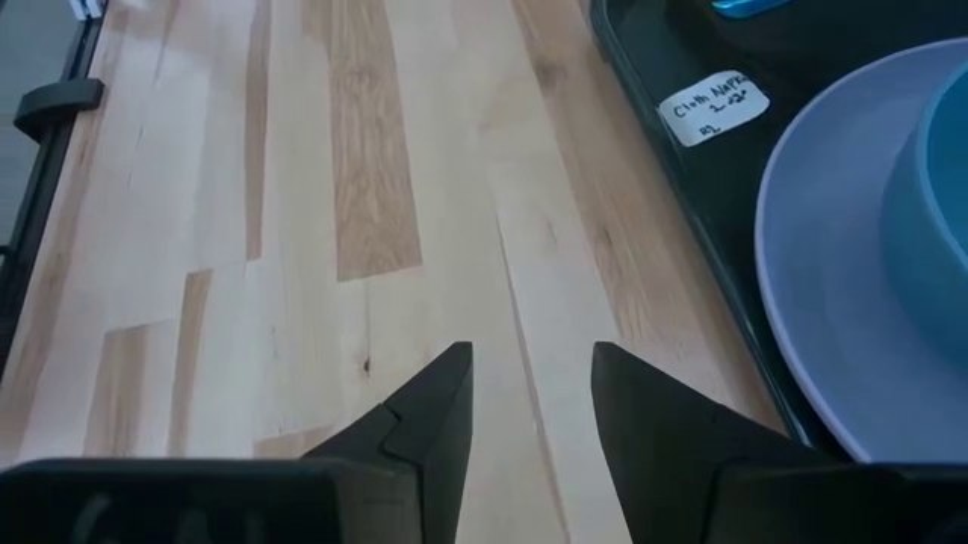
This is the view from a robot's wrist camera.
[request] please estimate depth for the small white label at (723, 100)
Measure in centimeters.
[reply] ~26.8 centimeters.
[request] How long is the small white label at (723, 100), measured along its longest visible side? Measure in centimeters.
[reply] ~5.4 centimeters.
